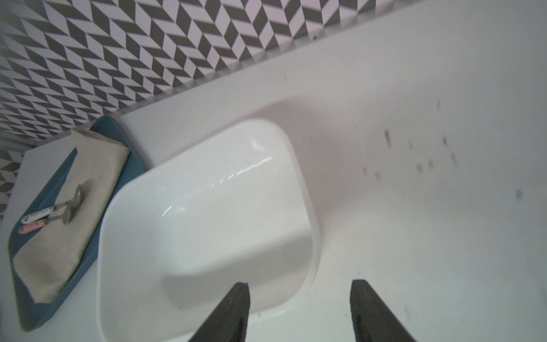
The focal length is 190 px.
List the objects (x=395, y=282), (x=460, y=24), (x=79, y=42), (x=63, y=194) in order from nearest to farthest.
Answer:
(x=395, y=282), (x=460, y=24), (x=79, y=42), (x=63, y=194)

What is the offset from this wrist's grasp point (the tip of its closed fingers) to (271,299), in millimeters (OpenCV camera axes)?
(-15, 70, 107)

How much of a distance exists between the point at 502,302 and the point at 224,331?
8.68 inches

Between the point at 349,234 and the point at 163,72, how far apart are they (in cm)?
35.8

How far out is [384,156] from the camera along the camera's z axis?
209 mm

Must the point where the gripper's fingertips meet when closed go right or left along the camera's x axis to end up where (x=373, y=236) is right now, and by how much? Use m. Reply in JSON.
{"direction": "right", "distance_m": 0.087}

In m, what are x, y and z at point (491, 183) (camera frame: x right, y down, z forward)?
(0.191, 0.006, 0.174)

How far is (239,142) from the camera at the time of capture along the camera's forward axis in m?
0.229

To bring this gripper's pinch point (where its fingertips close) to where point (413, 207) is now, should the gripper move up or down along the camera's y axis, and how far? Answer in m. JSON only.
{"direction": "up", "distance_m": 0.023}

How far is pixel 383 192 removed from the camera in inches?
7.83

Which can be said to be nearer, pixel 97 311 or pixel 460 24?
pixel 97 311

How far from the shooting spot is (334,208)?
0.208 metres

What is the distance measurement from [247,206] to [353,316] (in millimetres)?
168

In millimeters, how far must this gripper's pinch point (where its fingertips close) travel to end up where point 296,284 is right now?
118

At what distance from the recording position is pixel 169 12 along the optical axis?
23.7cm

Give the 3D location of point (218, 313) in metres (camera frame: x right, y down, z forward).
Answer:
(-0.022, 0.045, 0.068)

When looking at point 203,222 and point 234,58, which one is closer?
point 203,222

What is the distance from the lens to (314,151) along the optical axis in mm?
232

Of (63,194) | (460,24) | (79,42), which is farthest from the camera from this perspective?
(63,194)

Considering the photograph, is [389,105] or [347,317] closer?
[347,317]

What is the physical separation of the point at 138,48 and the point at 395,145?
36.6 cm

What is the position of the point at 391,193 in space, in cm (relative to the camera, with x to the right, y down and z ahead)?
(11.3, 1.6, 19.7)

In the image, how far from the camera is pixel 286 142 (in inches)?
8.17

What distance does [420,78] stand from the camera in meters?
0.219

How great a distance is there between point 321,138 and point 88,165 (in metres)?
0.415

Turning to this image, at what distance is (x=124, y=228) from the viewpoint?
226mm

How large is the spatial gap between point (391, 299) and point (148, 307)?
26.2 cm
